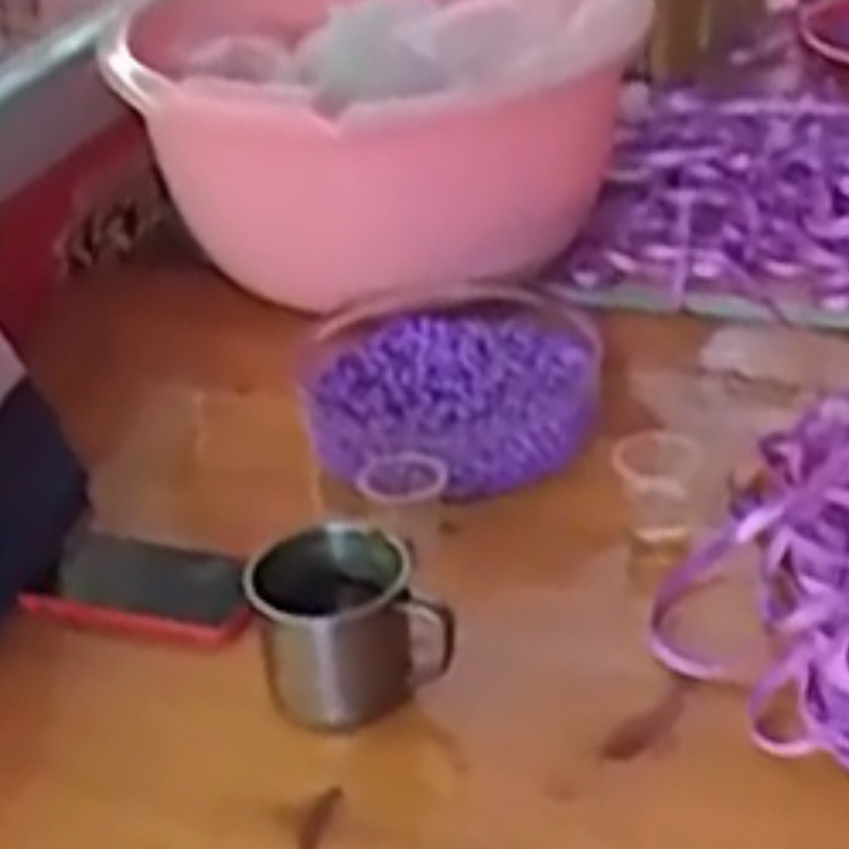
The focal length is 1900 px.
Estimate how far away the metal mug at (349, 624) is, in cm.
101.7
